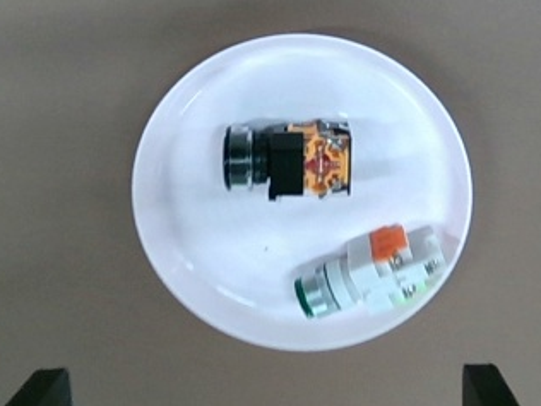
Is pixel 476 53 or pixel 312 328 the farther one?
pixel 312 328

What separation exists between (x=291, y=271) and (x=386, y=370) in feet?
0.300

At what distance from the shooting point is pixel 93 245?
0.405 meters

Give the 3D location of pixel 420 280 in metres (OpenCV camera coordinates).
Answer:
(0.080, 0.041, 0.356)

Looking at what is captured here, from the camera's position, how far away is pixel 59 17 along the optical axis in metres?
0.354

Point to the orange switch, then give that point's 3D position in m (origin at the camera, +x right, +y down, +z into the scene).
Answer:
(288, 160), at (0.010, -0.022, 0.343)

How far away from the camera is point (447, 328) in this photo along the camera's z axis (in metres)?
0.407

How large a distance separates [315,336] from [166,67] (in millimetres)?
177

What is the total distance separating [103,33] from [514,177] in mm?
241

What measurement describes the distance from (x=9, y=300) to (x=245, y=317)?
0.485 feet

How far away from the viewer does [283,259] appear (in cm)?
39.5

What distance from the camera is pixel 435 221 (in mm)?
372

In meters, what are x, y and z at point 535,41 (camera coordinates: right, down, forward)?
(0.140, -0.085, 0.337)

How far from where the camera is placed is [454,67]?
34.6cm

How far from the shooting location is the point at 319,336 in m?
0.397

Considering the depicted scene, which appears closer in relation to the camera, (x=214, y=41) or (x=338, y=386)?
(x=214, y=41)

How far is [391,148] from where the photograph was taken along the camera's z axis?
1.188 ft

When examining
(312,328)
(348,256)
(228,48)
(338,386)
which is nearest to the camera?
(228,48)
